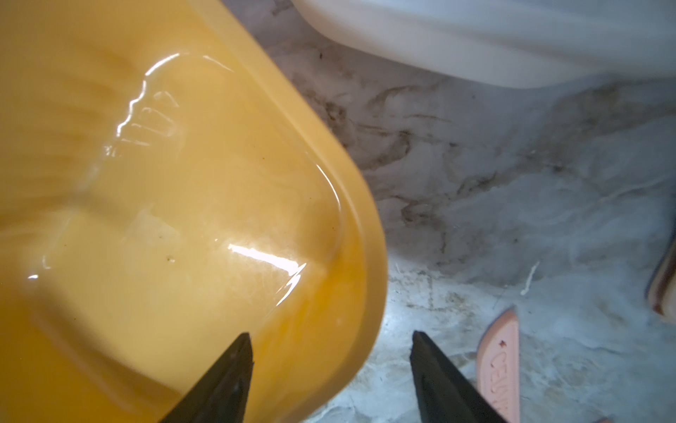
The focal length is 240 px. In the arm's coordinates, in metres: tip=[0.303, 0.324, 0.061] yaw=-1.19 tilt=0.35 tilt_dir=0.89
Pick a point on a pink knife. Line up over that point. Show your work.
Pink knife: pixel (499, 366)
Going straight down, the gripper lands at: (346, 297)
Error right in the image: about 0.082 m
Error up in the image: about -0.031 m
Image right, in the arm's axes = (cos(yaw), sin(yaw)) = (cos(-1.19), sin(-1.19)) = (0.372, -0.928)
Image up, in the arm's axes = (-sin(yaw), cos(yaw)) = (0.928, 0.372)
Move = error right * image right + error up * image up = 0.082 * (0.372, -0.928) + (-0.031) * (0.928, 0.372) = (0.002, -0.088) m
Target = tip + move = (0.303, 0.324) + (0.002, -0.088) = (0.305, 0.236) m
Distance to move = sqrt(0.002^2 + (-0.088)^2) = 0.088 m
Lined up already (within 0.02 m)? 0.088 >= 0.02, so no
